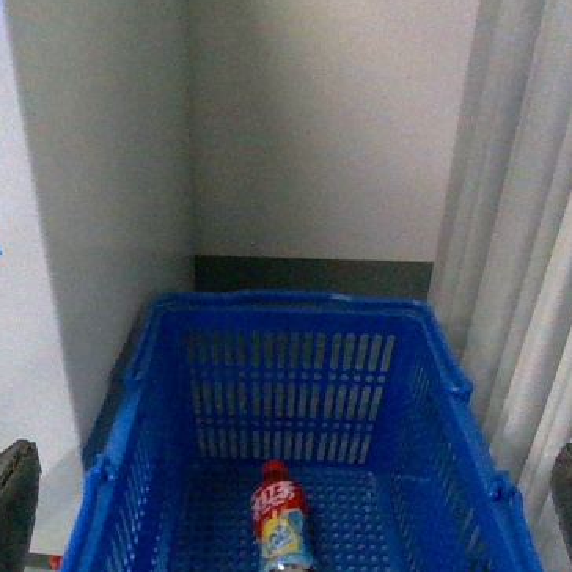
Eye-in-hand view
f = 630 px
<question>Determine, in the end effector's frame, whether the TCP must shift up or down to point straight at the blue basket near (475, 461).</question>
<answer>Down</answer>
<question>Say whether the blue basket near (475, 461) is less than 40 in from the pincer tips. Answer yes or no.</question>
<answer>Yes</answer>
